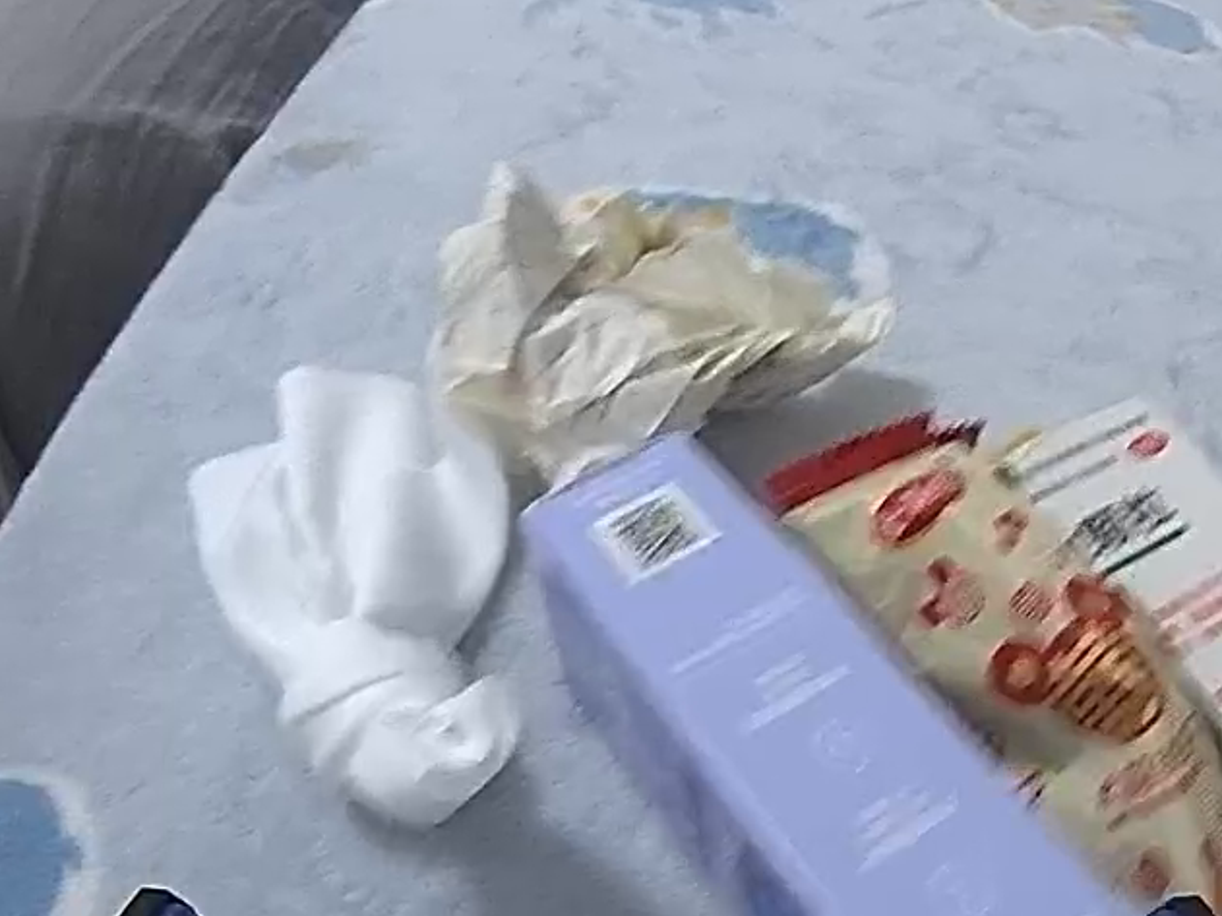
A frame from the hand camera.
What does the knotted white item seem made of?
Soft fabric or tissue
Can you see whether the long purple box near (843, 829) or the red-and-cream snack wrapper near (1037, 655) is farther from the camera?
The red-and-cream snack wrapper.
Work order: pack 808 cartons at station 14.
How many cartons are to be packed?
The work order says to pack 808 cartons.
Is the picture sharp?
No, it looks soft and smeared, and the printed text can't be read.
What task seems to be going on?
It may be picking up or tidying loose items, but nothing is being gripped in view.
The knotted white cloth near (370, 636) — depth, in mm?
Around 202 mm.
Check whether the knotted white cloth near (370, 636) measures more than 120 mm from side to side.
Nope.
